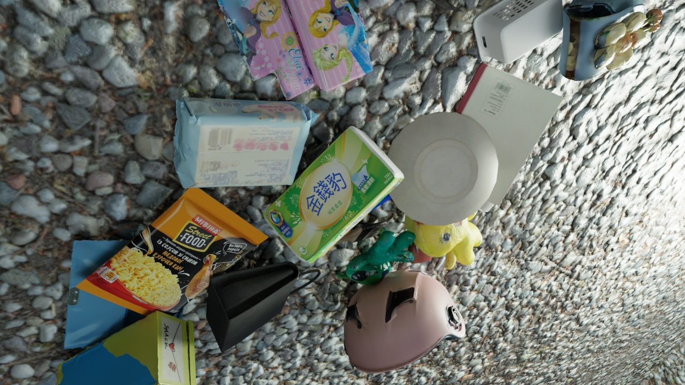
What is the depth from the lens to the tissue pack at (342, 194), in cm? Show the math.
Opposite edges: (379, 147), (284, 243)
Physical size parallel to the image plane ≈ 20.9 cm
Size in pixels = √((379 - 284)² + (243 - 147)²) = 135 px
Focal length ≈ 490 px
Distance = focal length · physical size / size in pixels = 490 · 20.9 / 135 = 75.9 cm
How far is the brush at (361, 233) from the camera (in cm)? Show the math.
Opposite edges: (340, 239), (385, 224)
Physical size parallel to the image plane ≈ 8.3 cm
Size in pixels = √((385 - 340)² + (239 - 224)²) = 47 px
Distance = focal length · physical size / size in pixels = 490 · 8.3 / 47 = 86.5 cm
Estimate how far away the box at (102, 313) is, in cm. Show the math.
Opposite edges: (90, 240), (90, 345)
Physical size parallel to the image plane ≈ 16.3 cm
Size in pixels = 345 - 240 = 105 px
Distance = focal length · physical size / size in pixels = 490 · 16.3 / 105 = 76.1 cm
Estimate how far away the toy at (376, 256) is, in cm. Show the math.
Opposite edges: (356, 282), (411, 232)
Physical size parallel to the image plane ≈ 13.6 cm
Size in pixels = √((411 - 356)² + (282 - 232)²) = 74 px
Distance = focal length · physical size / size in pixels = 490 · 13.6 / 74 = 90.1 cm
